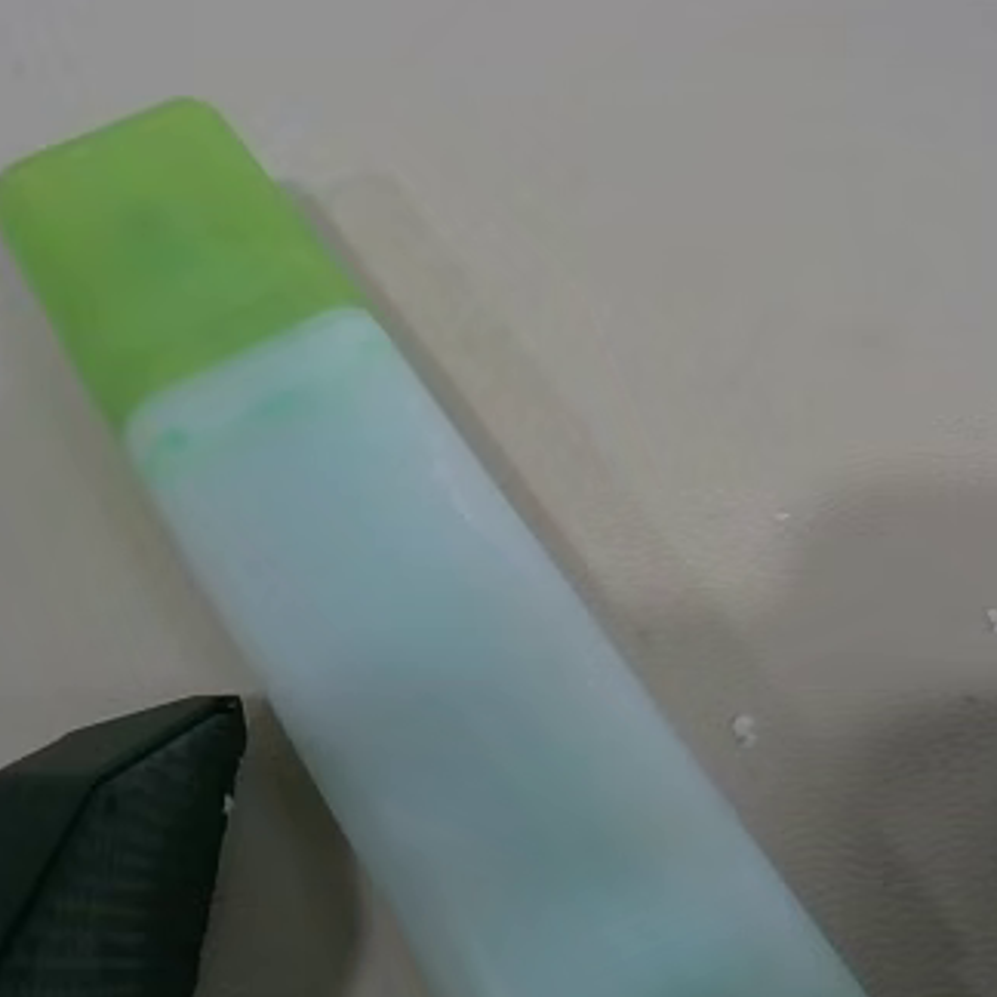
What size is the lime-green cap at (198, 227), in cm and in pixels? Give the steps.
Actual size ≈ 2.4 cm
Opposite edges: (45, 305), (281, 186)
Size in pixels = √((281 - 45)² + (305 - 186)²) = 264 px
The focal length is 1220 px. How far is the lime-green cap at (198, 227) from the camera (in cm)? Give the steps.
Depth = focal length × actual size / size in pixels = 1220 × 2.4 / 264 = 11.1 cm
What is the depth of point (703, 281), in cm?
12.3
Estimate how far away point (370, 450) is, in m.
0.099
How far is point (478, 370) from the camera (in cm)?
11.9
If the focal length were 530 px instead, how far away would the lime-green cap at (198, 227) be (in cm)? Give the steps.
Depth = focal length × actual size / size in pixels = 530 × 2.4 / 264 = 4.8 cm
